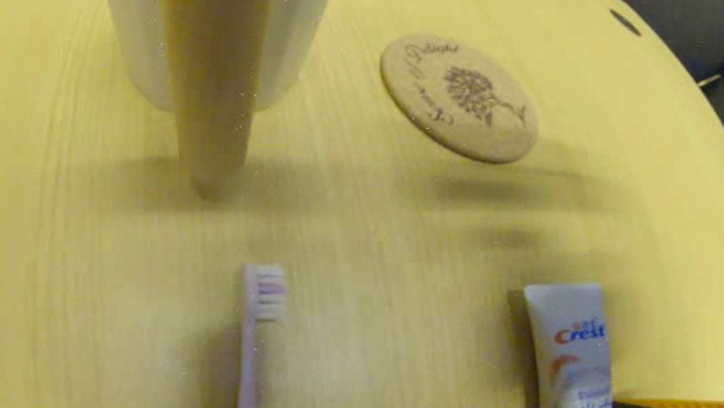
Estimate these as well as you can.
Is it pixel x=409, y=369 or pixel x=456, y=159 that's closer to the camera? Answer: pixel x=409, y=369
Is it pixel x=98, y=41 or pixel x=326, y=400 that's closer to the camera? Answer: pixel x=326, y=400
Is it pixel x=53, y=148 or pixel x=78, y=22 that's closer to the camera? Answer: pixel x=53, y=148
